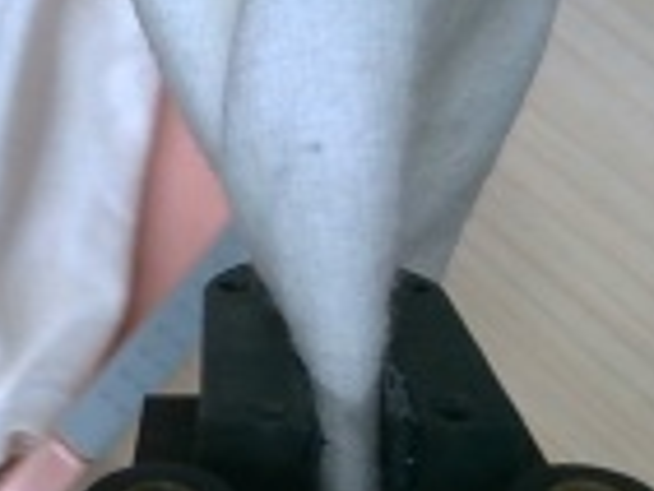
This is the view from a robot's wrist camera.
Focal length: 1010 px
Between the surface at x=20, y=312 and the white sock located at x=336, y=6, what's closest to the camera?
white sock located at x=336, y=6

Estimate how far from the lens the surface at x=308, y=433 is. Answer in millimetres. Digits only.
80

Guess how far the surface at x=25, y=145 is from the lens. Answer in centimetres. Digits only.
25.7

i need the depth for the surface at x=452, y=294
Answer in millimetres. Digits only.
284

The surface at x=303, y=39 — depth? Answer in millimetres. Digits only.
85

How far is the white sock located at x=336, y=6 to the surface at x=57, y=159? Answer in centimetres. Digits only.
19.3

